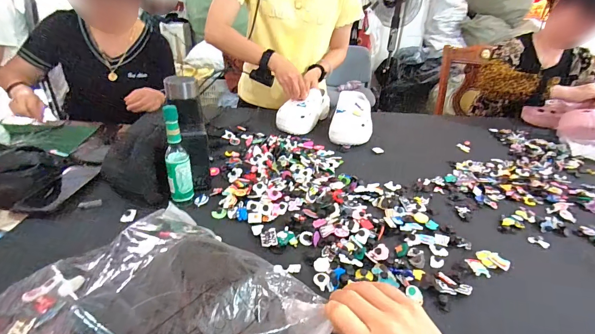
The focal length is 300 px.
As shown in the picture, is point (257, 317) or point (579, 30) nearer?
point (257, 317)

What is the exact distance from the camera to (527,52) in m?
1.124

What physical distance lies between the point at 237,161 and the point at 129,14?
0.708 m

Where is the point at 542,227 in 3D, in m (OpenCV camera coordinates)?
(0.462, 0.113, 0.566)

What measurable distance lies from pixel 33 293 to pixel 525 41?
1.539m

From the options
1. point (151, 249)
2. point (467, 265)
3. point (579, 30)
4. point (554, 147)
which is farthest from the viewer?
point (579, 30)

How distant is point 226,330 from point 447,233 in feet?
1.371

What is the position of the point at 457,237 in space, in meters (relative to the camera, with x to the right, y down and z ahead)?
(0.278, 0.123, 0.528)

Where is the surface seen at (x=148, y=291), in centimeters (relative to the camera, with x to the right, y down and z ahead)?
(-13.8, 11.5, 28.7)

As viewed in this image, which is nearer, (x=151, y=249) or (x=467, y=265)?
(x=151, y=249)

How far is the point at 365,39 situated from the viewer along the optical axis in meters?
2.514

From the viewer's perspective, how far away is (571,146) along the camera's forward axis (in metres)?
0.850

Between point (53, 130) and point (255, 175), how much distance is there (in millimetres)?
808

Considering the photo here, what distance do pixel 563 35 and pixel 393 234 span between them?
43.24 inches

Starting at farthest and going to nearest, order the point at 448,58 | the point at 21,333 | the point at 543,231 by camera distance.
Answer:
the point at 448,58 → the point at 543,231 → the point at 21,333

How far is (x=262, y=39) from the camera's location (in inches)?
37.88

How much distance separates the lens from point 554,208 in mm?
624

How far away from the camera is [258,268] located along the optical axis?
33.5 cm

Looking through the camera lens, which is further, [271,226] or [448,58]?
[448,58]

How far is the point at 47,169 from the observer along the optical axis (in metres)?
0.629

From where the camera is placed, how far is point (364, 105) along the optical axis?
908 mm

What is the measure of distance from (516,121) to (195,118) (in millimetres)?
1196

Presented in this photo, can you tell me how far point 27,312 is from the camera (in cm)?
29.8
